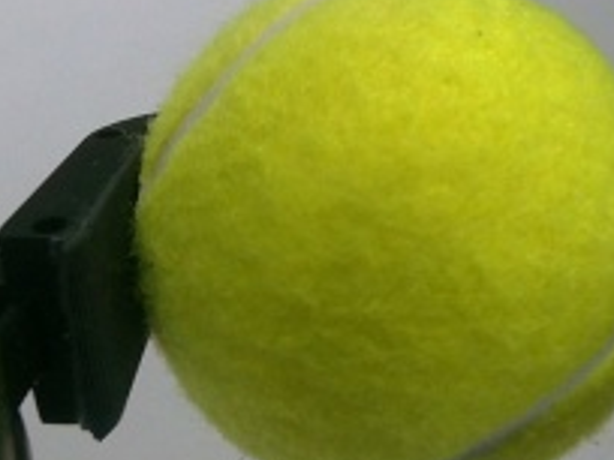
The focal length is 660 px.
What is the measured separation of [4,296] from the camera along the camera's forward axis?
0.081m

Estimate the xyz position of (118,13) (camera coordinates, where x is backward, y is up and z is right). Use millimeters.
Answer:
(-349, 115, -99)

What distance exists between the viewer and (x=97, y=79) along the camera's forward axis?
12.38 inches

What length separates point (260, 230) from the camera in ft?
0.248

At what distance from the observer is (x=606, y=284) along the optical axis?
7.3cm

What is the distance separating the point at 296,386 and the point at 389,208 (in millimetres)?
25

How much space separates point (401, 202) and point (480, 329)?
0.016 metres

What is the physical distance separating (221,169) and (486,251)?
3.2cm

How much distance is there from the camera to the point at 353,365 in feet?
0.245

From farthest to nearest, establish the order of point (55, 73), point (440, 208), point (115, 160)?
point (55, 73) → point (115, 160) → point (440, 208)

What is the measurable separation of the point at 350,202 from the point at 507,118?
20mm

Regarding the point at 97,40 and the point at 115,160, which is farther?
the point at 97,40

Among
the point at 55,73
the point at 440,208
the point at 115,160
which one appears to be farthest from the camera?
the point at 55,73

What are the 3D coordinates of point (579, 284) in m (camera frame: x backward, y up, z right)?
(-0.072, -0.006, 0.031)

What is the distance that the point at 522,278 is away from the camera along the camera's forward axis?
70mm

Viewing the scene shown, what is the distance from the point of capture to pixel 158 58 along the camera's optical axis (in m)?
0.330

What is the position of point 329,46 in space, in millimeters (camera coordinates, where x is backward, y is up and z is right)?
(-74, 21, 3)

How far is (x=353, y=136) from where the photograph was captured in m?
0.071

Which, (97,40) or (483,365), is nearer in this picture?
(483,365)

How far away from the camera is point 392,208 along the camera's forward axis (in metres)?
0.070

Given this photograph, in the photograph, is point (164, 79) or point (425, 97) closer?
point (425, 97)

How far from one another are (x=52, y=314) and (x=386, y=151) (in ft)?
0.144

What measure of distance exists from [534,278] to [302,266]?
2.6 cm
